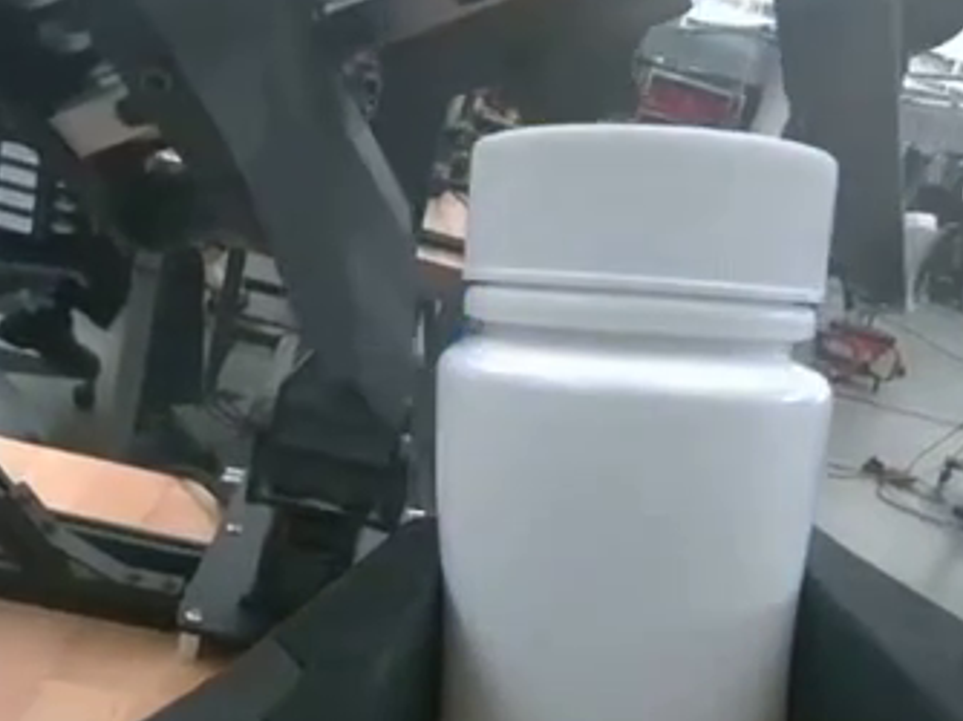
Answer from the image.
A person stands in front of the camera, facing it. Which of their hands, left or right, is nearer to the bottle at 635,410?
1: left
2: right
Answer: 1
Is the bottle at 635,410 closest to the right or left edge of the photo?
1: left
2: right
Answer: 2
